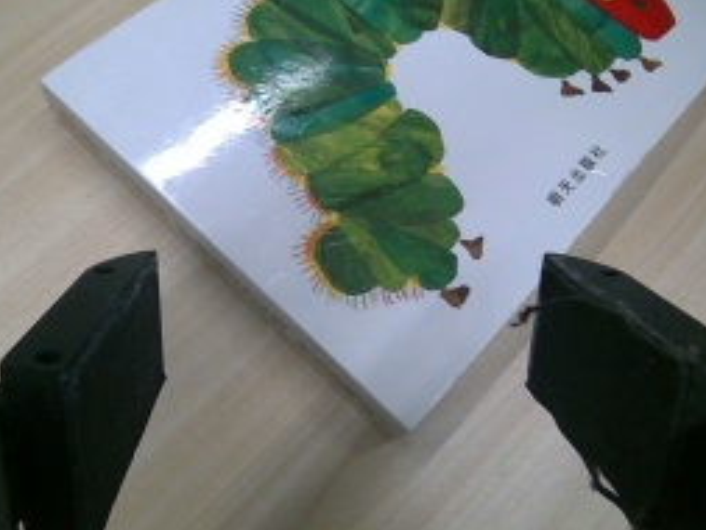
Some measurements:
what depth is the surface at (x=291, y=464) at 5.5 inches
what depth is the surface at (x=272, y=168) at 5.9 inches
what depth is the surface at (x=542, y=29) at 7.0 inches
what depth is the surface at (x=219, y=32) at 6.4 inches
what depth is the surface at (x=358, y=500) at 5.5 inches
what depth is the surface at (x=313, y=417) at 5.7 inches
